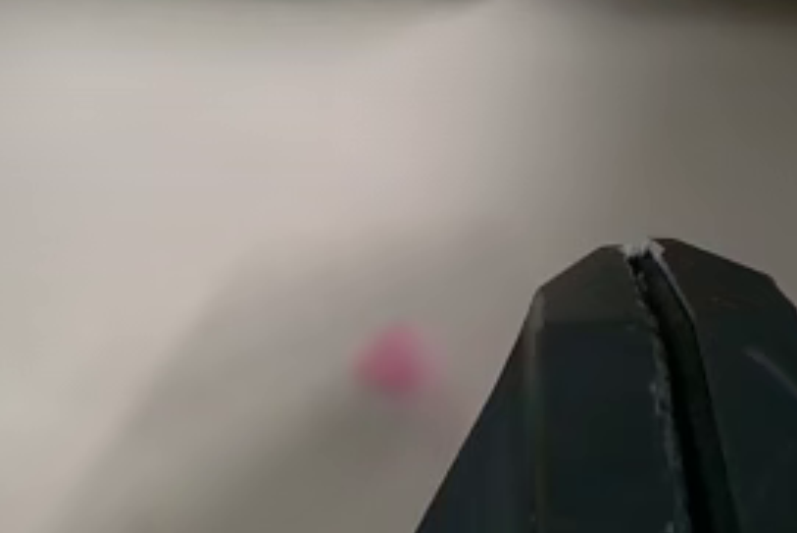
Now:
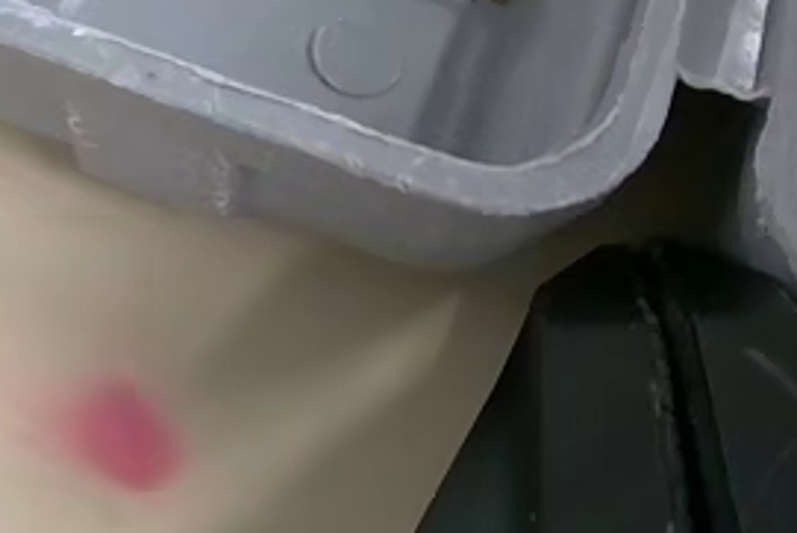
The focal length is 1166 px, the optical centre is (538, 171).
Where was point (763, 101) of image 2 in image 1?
moved
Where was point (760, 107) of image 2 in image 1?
moved
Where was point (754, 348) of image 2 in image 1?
on the gripper
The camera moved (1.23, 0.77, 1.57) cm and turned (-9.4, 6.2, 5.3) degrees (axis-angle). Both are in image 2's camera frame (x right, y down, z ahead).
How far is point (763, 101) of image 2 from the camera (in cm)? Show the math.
Same point in image 1: it moved, so can't triangulate
Depth ≈ 8.3 cm
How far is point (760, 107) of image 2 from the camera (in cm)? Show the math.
Same point in image 1: it moved, so can't triangulate
Depth ≈ 8.3 cm
